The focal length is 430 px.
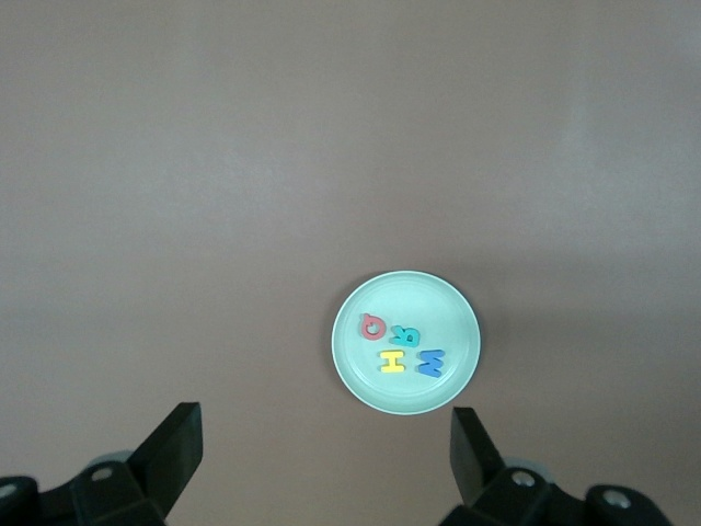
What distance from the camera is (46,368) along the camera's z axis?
610 mm

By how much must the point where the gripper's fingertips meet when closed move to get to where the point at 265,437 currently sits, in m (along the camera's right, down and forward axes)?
(-0.118, 0.186, 0.452)

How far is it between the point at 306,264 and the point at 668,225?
1.633ft

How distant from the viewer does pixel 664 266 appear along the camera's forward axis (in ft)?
1.90

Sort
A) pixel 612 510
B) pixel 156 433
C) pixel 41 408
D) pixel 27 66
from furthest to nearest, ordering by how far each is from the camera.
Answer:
1. pixel 41 408
2. pixel 27 66
3. pixel 156 433
4. pixel 612 510

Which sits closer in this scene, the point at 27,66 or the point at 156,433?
the point at 156,433

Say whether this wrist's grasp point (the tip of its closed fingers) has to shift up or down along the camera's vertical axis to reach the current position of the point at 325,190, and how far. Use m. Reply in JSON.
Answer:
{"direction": "up", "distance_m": 0.167}

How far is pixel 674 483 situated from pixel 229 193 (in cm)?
75.9

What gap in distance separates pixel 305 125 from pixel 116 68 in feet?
0.86

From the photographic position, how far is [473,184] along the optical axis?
57.2 centimetres

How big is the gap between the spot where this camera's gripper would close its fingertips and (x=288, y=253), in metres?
0.44

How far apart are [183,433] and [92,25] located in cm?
63.5

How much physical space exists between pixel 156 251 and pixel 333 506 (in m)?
0.45

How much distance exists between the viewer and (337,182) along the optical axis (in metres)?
0.57

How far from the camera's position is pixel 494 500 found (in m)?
0.10

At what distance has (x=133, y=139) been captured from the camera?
572 millimetres

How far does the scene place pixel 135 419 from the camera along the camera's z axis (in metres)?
0.62

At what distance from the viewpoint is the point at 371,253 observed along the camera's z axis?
584 millimetres

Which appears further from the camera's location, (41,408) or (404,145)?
(41,408)

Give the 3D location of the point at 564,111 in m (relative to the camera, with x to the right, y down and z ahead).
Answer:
(0.280, -0.208, 0.559)

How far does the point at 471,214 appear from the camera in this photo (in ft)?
1.89

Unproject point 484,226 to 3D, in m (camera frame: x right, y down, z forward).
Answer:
(0.178, -0.056, 0.578)

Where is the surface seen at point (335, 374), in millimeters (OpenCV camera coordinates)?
(-26, 151, 604)

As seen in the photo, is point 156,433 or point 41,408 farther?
point 41,408

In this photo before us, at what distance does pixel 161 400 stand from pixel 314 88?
490mm

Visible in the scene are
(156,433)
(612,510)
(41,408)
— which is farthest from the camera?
(41,408)

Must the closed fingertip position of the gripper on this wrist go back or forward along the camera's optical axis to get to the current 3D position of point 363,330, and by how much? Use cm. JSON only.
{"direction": "forward", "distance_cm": 42.3}
